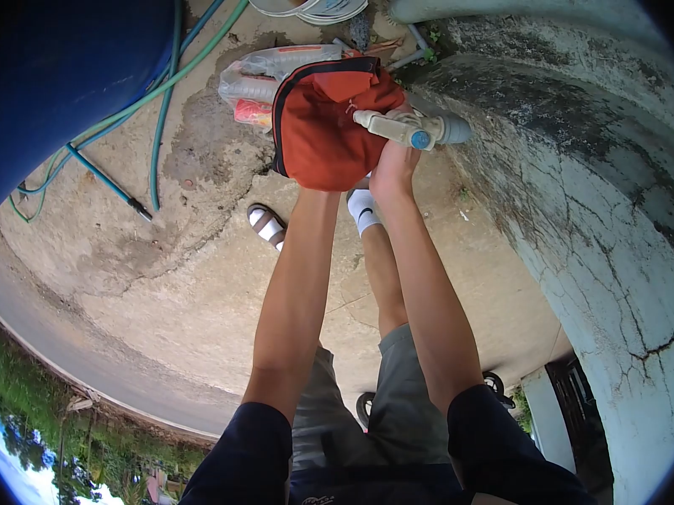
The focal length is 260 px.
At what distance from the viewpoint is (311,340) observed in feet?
0.92

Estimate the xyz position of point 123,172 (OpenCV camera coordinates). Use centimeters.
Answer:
(-82.4, -31.5, 70.9)

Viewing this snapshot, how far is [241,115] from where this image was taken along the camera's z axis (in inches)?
24.51

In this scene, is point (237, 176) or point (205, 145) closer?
point (205, 145)

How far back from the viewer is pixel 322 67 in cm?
21.5

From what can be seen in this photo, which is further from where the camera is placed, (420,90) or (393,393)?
(420,90)

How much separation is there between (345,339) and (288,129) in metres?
1.42

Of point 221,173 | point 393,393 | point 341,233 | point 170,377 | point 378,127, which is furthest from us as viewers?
point 170,377

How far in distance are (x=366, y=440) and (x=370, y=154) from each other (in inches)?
18.43

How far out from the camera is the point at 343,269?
3.594 feet

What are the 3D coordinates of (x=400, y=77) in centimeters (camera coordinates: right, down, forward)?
(18.6, -51.3, 61.1)

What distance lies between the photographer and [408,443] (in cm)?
34.7

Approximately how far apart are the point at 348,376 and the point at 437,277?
1850 millimetres

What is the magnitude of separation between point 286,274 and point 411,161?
0.19 metres

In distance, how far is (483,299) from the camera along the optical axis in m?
1.27

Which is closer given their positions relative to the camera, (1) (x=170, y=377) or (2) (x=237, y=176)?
(2) (x=237, y=176)

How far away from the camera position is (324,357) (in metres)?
0.57

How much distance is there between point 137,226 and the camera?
887 millimetres

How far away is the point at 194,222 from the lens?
3.024 ft

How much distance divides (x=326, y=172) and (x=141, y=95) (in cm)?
77.1

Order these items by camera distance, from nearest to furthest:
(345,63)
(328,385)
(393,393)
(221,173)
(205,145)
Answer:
(345,63) → (393,393) → (328,385) → (205,145) → (221,173)

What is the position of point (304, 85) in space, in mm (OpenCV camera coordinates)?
(-36, -193, 250)

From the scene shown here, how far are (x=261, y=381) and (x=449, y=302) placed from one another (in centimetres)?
22.1
